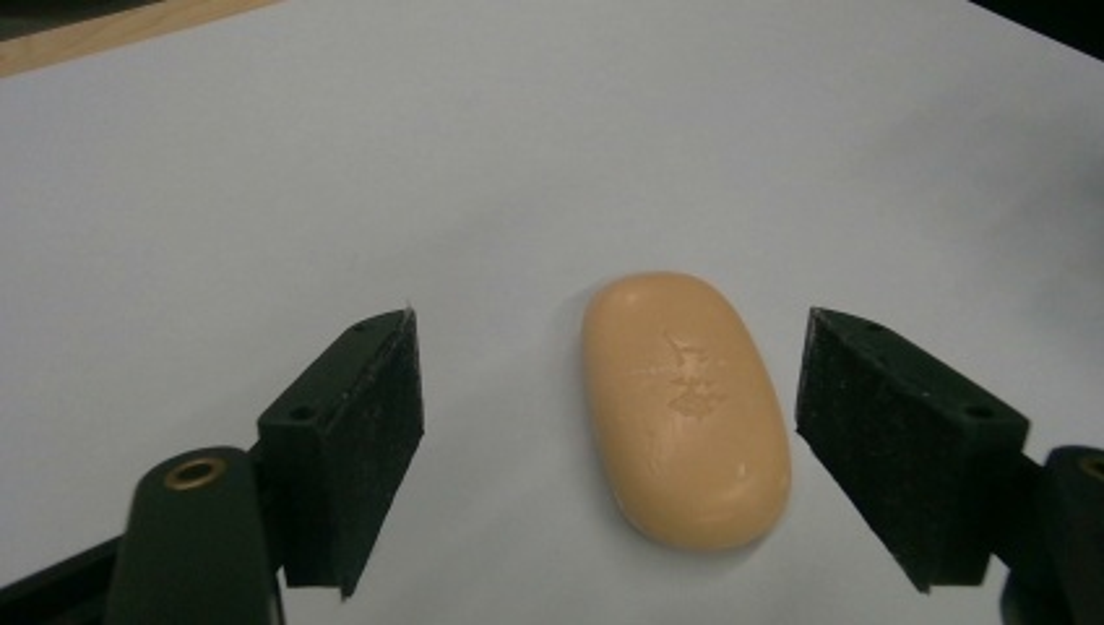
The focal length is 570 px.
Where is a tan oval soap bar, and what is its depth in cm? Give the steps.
Pixel: (680, 391)
Edges: (645, 275), (723, 548)
Size in the image = √((723 − 645)² + (548 − 275)²) = 284 px
Actual size ≈ 8.7 cm
Distance from the camera = focal length × actual size ÷ size in the image = 570 × 8.7 ÷ 284 = 17.5 cm
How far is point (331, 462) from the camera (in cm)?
6.7
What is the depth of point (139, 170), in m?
0.24
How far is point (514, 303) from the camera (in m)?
0.21
